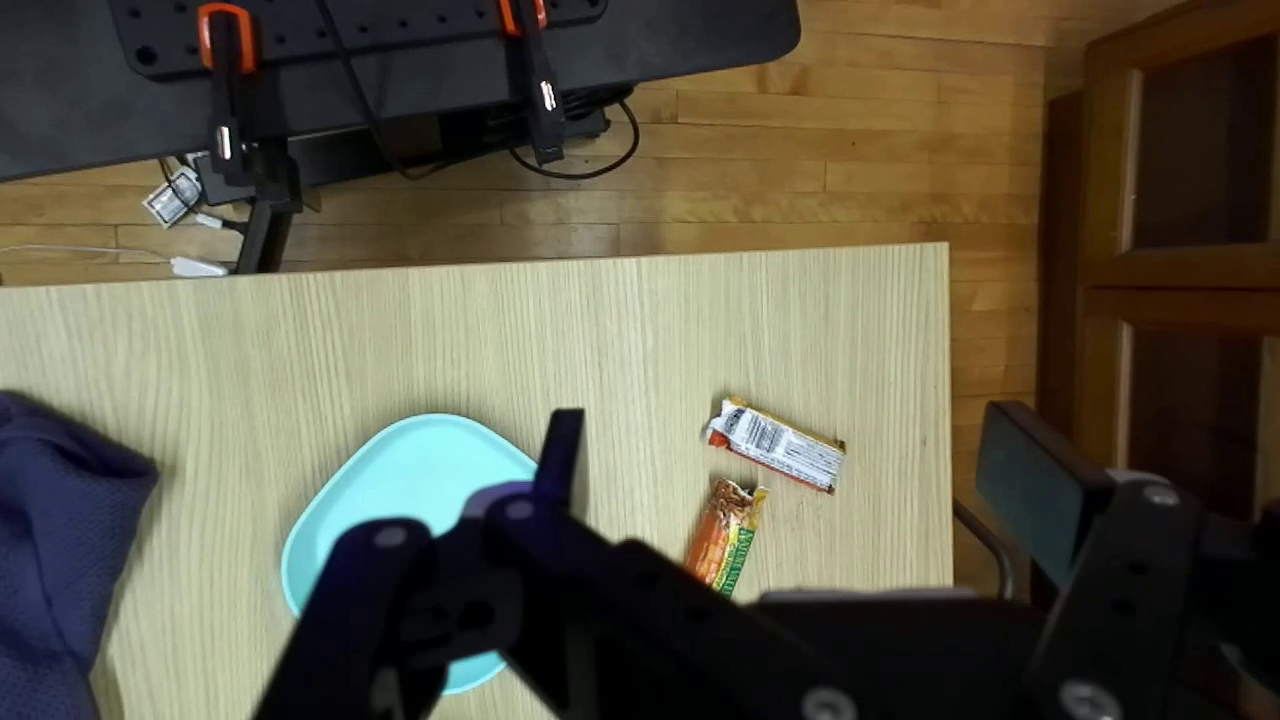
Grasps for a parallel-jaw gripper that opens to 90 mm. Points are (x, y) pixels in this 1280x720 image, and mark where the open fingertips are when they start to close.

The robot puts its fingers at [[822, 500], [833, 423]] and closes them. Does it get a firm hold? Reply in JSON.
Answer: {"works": false, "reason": "off_balance"}

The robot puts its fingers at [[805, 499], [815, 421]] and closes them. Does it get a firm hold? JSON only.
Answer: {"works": true}

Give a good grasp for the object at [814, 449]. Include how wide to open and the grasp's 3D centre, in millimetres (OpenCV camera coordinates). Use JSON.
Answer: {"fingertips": [[760, 477], [790, 406]], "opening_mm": 64, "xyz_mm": [107, 75, 606]}

